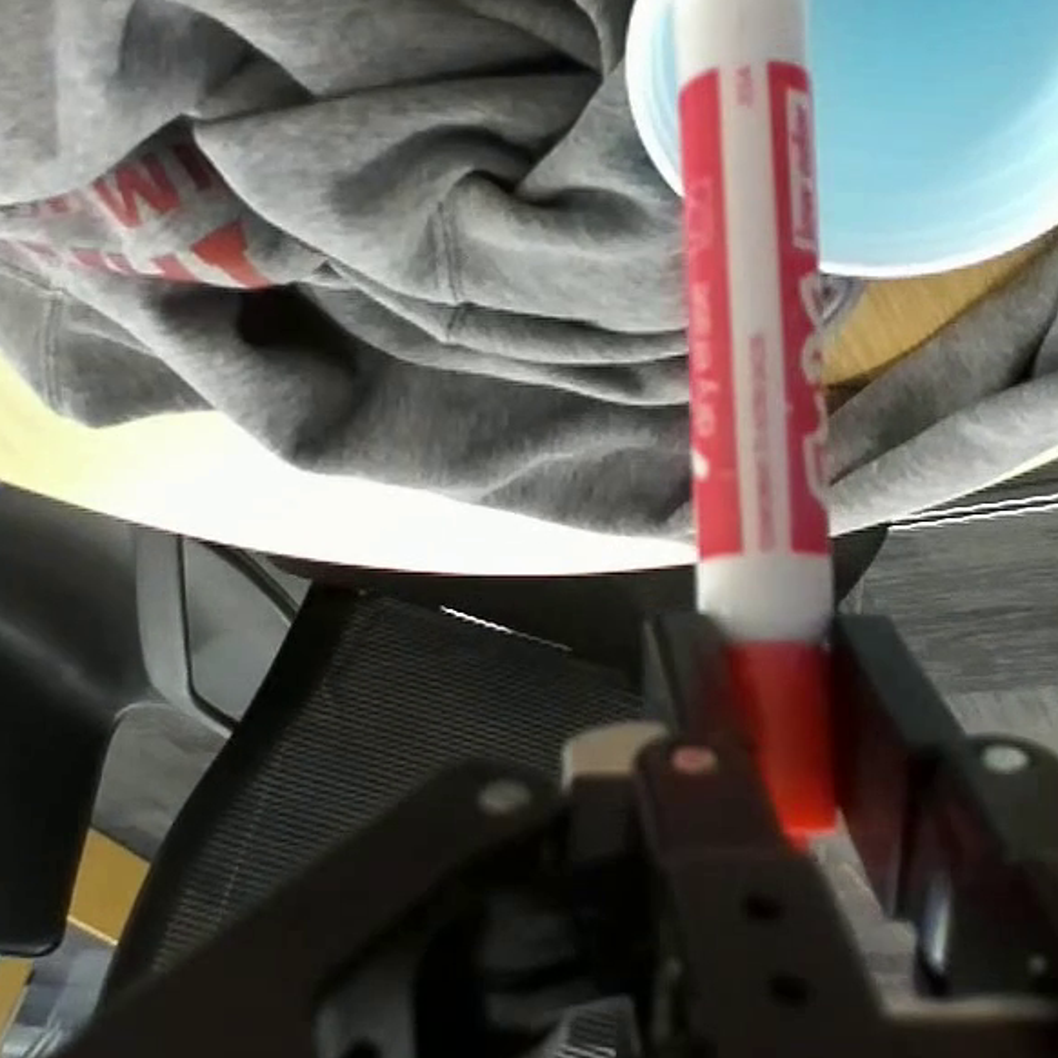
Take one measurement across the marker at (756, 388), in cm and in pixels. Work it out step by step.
Actual size ≈ 1.6 cm
Endpoints: (691, 391), (818, 386)
Size in pixels = sqrt((818 - 691)^2 + (391 - 386)^2) = 127 px
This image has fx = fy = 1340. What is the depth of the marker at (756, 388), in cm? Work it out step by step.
Depth = focal length * actual size / size in pixels = 1340 * 1.6 / 127 = 16.9 cm
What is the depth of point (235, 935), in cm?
10.1
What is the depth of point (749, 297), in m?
0.166
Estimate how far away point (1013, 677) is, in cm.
200.4
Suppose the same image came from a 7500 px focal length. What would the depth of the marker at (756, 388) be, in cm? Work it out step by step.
Depth = focal length * actual size / size in pixels = 7500 * 1.6 / 127 = 94.5 cm
